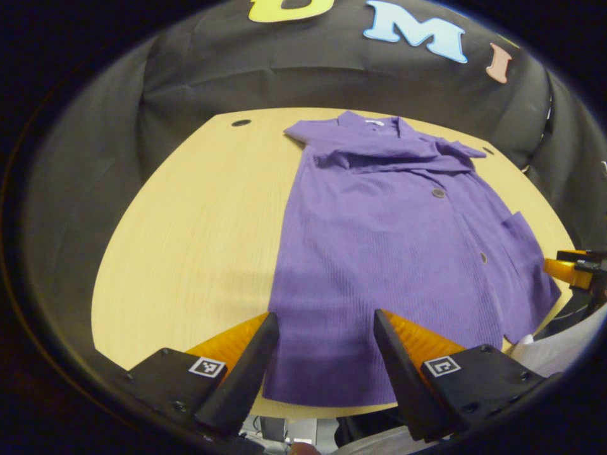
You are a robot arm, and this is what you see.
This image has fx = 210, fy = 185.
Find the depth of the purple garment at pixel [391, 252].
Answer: Maybe 19.1 cm.
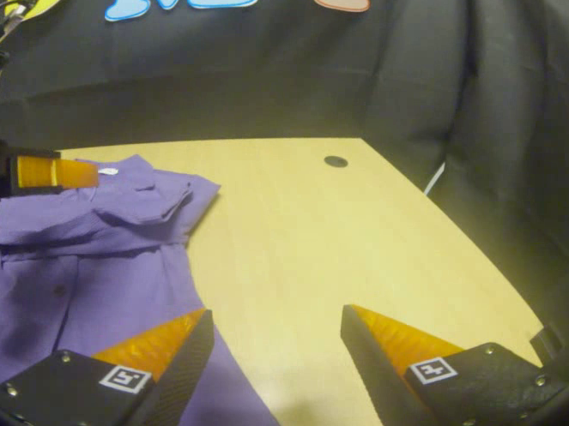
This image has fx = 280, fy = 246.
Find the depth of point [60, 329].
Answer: Maybe 19.1 cm.
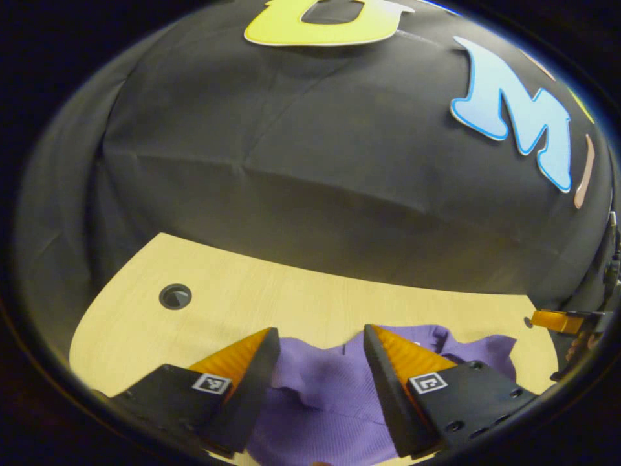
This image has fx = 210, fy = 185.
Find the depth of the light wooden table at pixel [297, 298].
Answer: Maybe 31.0 cm.
